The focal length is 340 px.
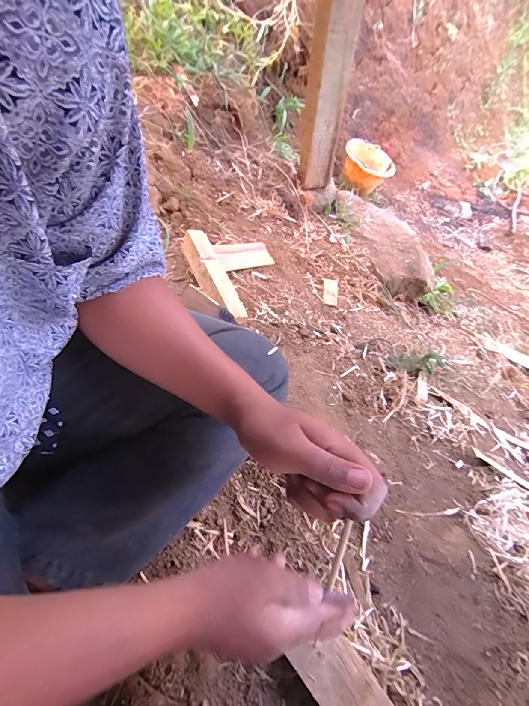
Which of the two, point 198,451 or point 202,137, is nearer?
point 198,451

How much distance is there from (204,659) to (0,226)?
0.431 meters

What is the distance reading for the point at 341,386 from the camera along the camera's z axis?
2.138ft

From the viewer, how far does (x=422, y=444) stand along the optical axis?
2.095ft

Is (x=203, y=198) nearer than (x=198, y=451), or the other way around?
(x=198, y=451)

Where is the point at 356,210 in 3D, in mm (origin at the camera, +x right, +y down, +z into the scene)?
(304, -470, 1118)

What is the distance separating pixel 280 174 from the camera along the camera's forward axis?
100.0 cm

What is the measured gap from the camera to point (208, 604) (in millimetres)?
244

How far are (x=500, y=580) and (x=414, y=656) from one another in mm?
175

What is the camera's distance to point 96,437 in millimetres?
355

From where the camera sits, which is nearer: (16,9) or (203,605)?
(16,9)

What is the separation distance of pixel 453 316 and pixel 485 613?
94.6cm

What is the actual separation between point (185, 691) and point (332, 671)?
0.146 m

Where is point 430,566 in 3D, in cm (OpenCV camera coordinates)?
(22.4, 28.8, 45.5)

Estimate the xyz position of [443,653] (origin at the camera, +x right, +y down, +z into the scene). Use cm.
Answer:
(20.5, 34.5, 38.7)

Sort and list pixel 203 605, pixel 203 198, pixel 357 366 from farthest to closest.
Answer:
pixel 203 198, pixel 357 366, pixel 203 605

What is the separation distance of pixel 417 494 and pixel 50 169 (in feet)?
2.049

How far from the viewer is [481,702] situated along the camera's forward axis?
356 millimetres

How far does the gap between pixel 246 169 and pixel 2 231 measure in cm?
88.8

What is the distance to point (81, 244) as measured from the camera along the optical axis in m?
0.282

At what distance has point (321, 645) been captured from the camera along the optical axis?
34.6cm

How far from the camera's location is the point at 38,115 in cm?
19.6

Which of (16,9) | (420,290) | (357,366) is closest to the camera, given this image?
(16,9)
